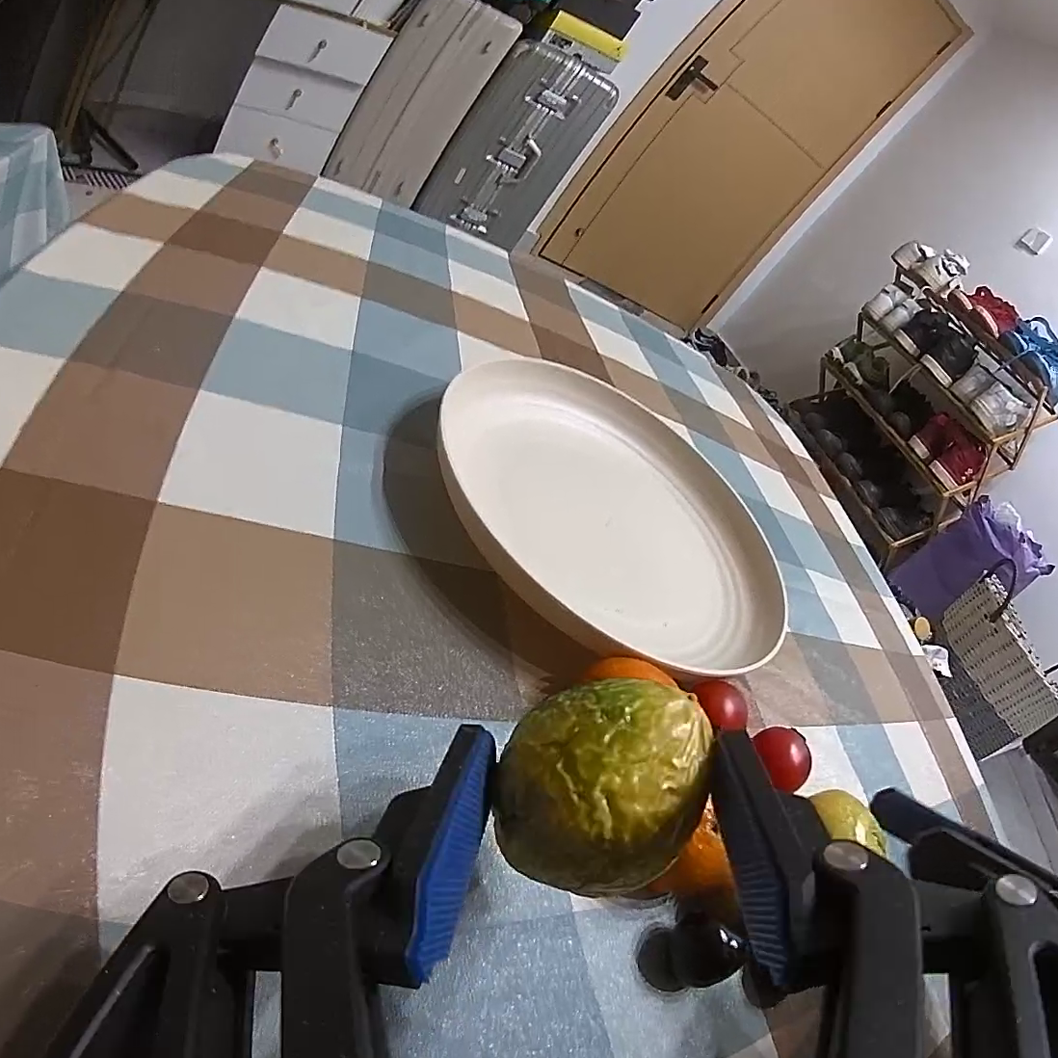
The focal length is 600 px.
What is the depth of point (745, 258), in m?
2.69
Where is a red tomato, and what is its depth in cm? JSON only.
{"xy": [780, 747], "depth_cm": 23.1}
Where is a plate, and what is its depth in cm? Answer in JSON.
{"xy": [604, 520], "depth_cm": 30.0}
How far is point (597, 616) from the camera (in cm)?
25.1
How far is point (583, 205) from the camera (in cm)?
222.4
